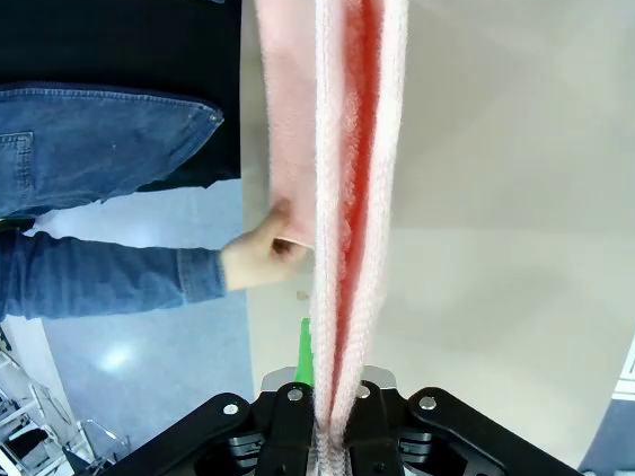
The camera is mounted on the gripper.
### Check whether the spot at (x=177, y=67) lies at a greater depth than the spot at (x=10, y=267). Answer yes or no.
yes

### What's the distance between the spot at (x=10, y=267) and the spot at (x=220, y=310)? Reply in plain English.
The distance from the spot at (x=10, y=267) to the spot at (x=220, y=310) is 62.1 inches.

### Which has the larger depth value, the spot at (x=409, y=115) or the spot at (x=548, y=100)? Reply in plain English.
Depth comparison of the spot at (x=409, y=115) and the spot at (x=548, y=100): the farther is the spot at (x=409, y=115).

